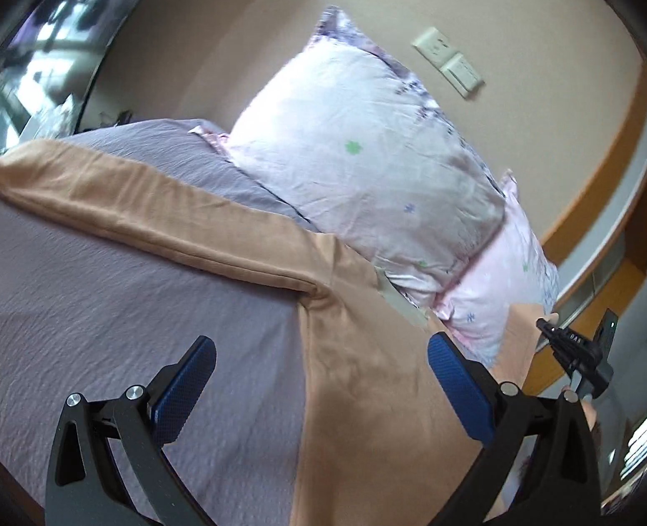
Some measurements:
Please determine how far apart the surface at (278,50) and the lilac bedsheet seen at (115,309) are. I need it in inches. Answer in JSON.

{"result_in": 23.4}

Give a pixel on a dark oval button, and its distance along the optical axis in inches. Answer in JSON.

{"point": null, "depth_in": null}

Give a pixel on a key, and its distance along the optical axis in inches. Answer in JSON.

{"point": null, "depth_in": null}

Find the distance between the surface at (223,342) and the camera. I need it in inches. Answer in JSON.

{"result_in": 6.8}

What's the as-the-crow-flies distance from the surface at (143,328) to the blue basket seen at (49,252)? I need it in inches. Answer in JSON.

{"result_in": null}

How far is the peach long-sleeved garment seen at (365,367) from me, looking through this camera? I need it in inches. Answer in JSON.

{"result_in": 10.0}

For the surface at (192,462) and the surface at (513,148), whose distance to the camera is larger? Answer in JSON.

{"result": "surface at (513,148)"}

